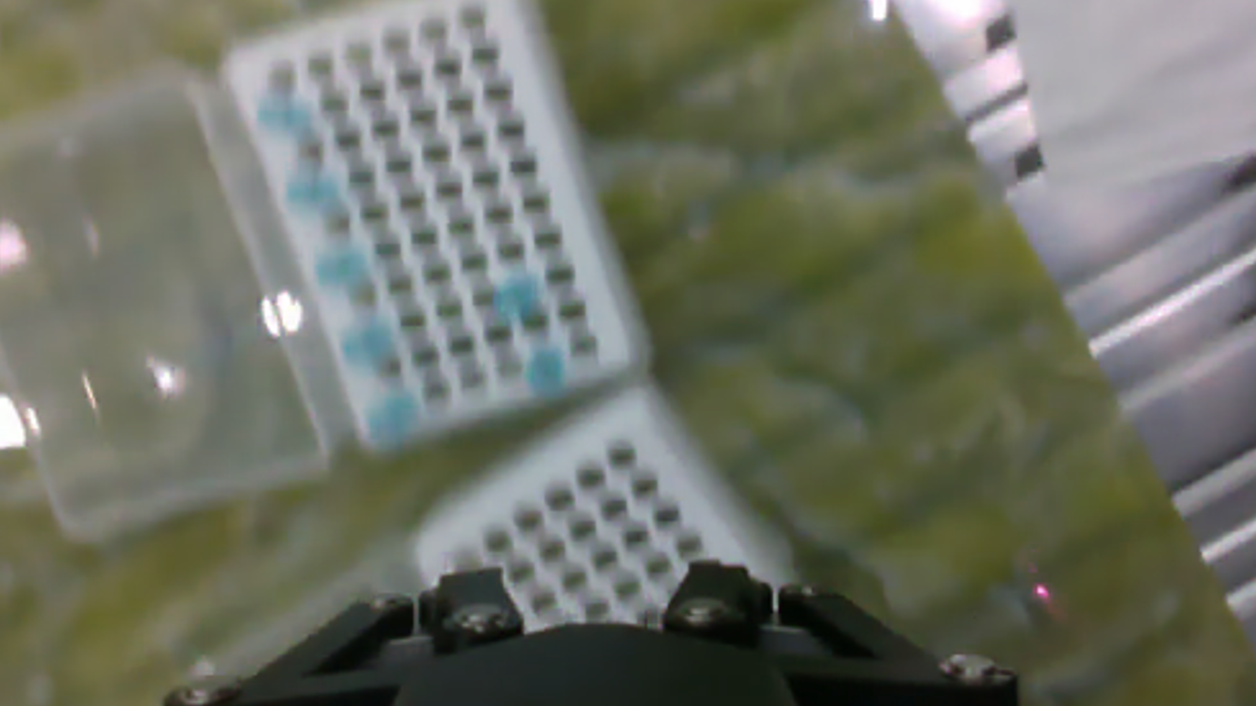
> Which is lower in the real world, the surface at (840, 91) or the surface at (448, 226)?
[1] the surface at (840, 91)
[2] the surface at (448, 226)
[1]
